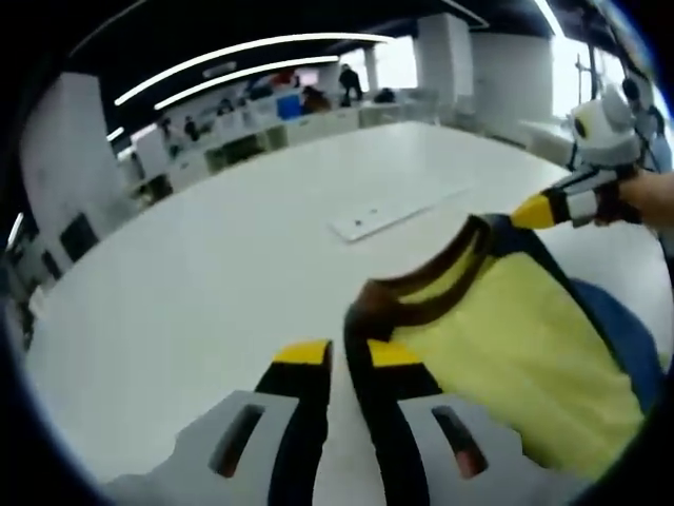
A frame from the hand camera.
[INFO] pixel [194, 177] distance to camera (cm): 158
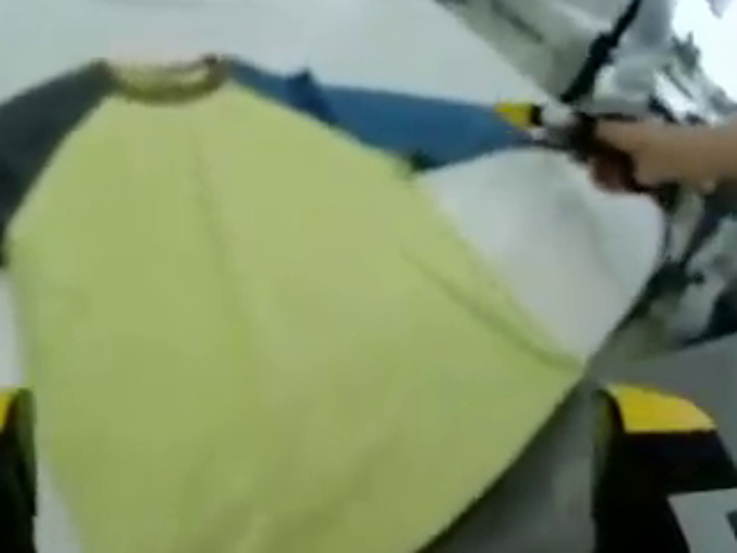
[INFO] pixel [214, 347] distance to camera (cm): 27
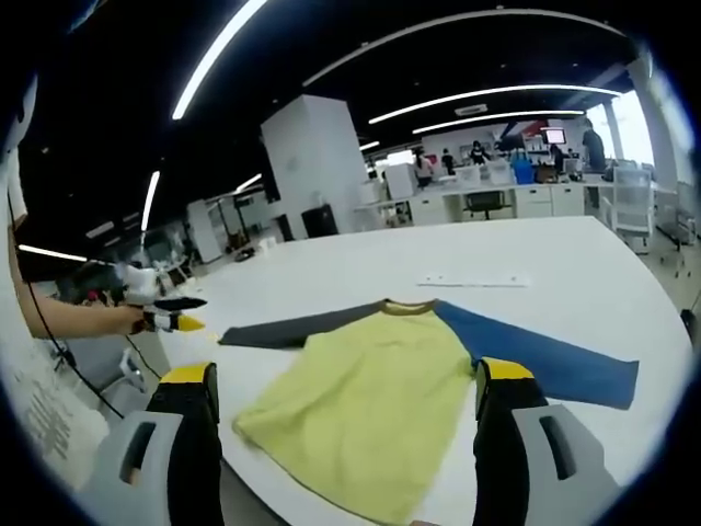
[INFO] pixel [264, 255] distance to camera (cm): 158
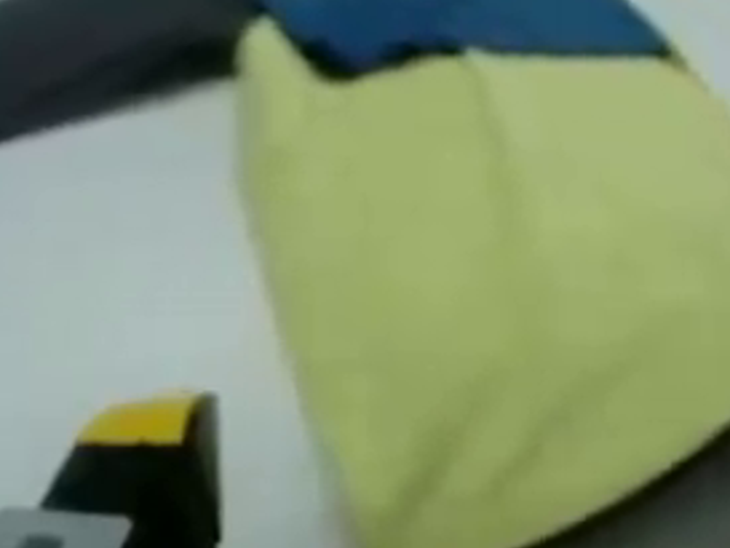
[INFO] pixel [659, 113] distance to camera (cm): 33
